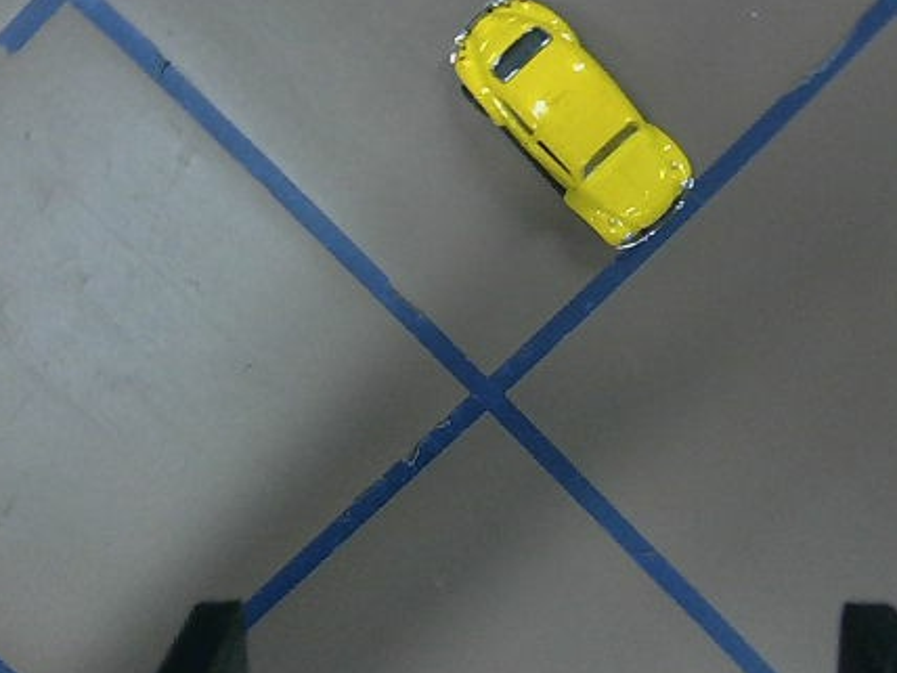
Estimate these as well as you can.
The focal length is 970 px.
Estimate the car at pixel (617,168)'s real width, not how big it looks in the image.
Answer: About 4.2 cm.
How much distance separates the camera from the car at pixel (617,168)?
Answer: About 36.3 cm.
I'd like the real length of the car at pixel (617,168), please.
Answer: About 10.7 cm.
